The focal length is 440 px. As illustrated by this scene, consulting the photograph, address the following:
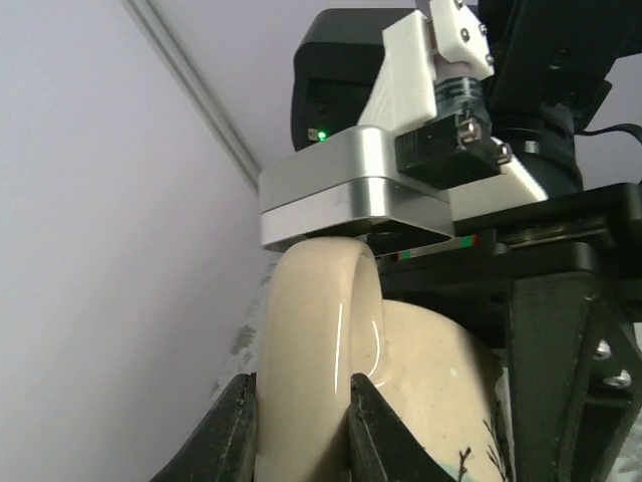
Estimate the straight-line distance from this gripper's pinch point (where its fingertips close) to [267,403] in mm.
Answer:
15

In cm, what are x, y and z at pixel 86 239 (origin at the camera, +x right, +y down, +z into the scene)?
(-28.4, -0.2, 50.5)

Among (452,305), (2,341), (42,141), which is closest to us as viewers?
(452,305)

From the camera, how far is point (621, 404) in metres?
0.137

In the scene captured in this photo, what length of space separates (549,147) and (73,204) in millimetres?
499

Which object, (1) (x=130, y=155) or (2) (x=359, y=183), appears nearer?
(2) (x=359, y=183)

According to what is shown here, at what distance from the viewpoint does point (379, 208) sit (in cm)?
9.7

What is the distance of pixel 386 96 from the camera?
0.111 metres

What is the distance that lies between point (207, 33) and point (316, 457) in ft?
2.091

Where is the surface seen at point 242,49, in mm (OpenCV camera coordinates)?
(-112, -270, 604)

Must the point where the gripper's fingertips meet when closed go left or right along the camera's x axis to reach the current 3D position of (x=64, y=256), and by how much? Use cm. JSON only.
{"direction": "left", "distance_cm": 29.1}

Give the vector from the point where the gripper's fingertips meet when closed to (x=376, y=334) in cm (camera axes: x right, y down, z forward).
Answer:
(2.0, -0.8, 2.6)

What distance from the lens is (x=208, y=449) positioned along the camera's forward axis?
0.060 meters

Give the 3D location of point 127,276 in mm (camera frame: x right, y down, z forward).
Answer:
(-254, 47, 554)

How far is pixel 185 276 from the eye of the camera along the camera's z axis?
0.640 metres

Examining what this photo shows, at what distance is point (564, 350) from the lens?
0.374 feet

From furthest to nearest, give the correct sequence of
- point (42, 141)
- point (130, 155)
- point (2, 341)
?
point (130, 155) → point (42, 141) → point (2, 341)

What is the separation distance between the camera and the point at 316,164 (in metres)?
0.108

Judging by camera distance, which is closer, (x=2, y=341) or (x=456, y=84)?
(x=456, y=84)

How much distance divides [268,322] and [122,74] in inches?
22.96

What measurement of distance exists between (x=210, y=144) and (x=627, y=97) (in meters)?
0.562

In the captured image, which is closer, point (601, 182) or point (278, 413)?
point (278, 413)

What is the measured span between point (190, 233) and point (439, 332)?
569 mm

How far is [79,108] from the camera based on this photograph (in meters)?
0.503

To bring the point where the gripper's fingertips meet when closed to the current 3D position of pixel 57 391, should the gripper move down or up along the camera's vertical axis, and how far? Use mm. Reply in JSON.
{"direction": "down", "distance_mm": 135}

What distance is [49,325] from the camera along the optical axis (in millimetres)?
462
